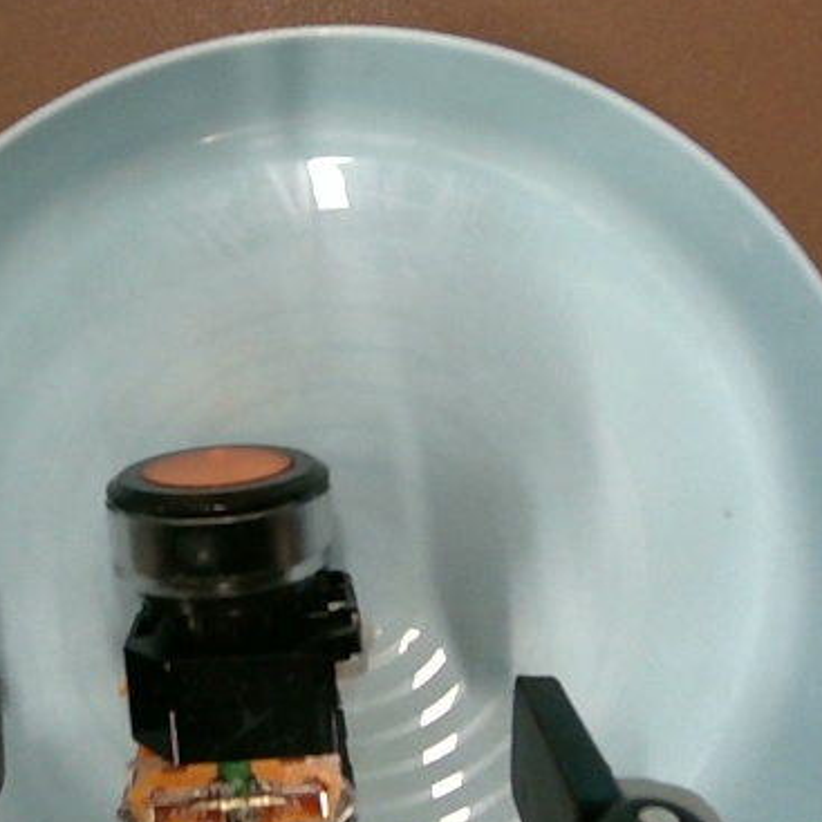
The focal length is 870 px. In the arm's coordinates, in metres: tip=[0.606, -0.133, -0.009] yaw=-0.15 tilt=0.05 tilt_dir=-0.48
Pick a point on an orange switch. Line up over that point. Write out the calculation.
Orange switch: pixel (227, 686)
Where the gripper would land: (257, 723)
Offset right in the picture ≈ -0.003 m
Offset up in the picture ≈ 0.023 m
Picture right, in the arm's axes = (cos(yaw), sin(yaw)) = (cos(-0.15), sin(-0.15)) = (0.989, -0.149)
Picture up, in the arm's axes = (-sin(yaw), cos(yaw)) = (0.149, 0.989)
Move = offset right × picture right + offset up × picture up = -0.003 × (0.989, -0.149) + 0.023 × (0.149, 0.989) = (0.000, 0.023) m
Target = tip + move = (0.606, -0.133) + (0.000, 0.023) = (0.606, -0.110) m
Length of the move = √(0.000² + 0.023²) = 0.023 m
Already lined up (within 0.02 m)? 0.023 ≥ 0.02, so no
